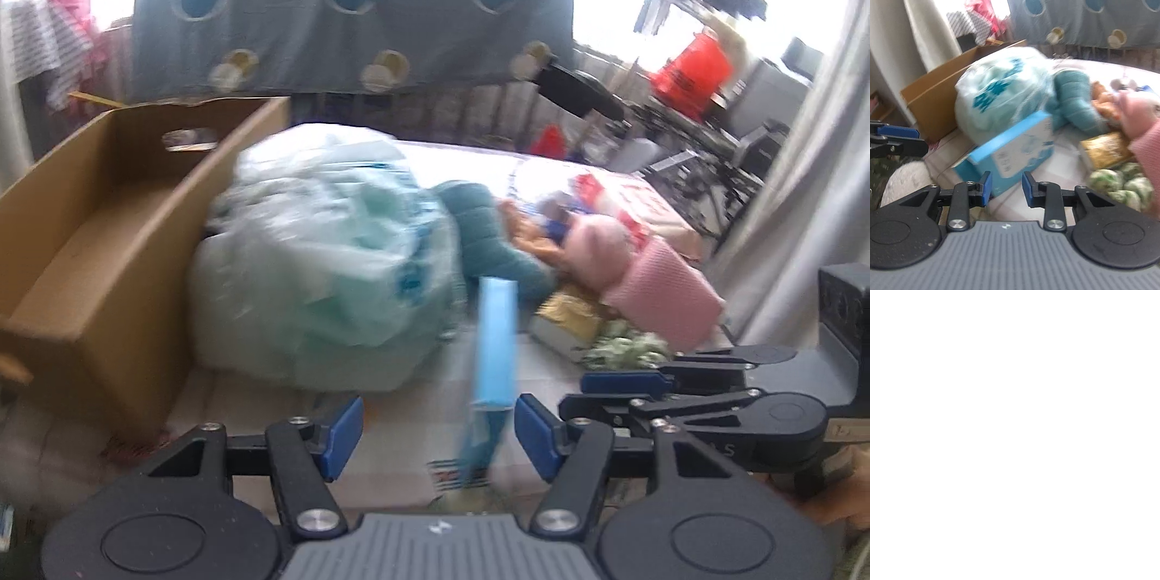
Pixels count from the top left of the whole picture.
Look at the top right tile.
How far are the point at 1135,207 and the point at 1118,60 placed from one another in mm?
1529

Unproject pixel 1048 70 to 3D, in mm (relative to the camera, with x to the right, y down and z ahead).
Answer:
(68, -147, 303)

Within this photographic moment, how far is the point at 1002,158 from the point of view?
7.70 inches

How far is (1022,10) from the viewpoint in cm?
123.6

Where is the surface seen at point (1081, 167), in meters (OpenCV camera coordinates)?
(0.097, 0.033, 0.228)

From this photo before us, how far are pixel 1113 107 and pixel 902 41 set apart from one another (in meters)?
1.078

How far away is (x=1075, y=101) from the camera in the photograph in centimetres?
25.8

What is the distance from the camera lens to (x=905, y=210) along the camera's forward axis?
0.189 ft

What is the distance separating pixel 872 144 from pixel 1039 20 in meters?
1.673

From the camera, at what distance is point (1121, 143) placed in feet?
0.680

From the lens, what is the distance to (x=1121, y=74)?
37.4 cm

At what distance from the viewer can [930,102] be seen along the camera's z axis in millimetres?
330

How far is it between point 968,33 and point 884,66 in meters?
0.659

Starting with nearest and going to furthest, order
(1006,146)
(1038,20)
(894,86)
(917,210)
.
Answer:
(917,210) < (1006,146) < (894,86) < (1038,20)

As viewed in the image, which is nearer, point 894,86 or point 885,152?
point 885,152

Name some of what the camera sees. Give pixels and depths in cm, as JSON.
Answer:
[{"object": "bed", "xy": [1059, 161], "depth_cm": 24.5}]

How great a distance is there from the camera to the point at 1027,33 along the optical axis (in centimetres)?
142.8

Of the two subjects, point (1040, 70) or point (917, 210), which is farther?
point (1040, 70)
